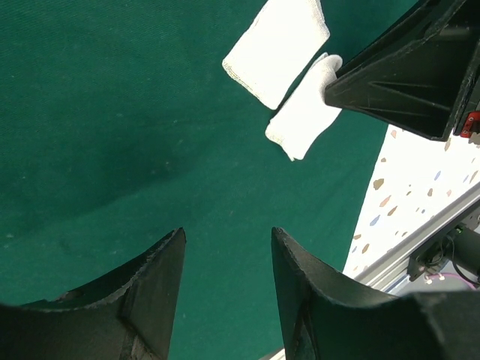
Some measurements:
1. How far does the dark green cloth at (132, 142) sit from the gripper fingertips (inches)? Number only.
2.8
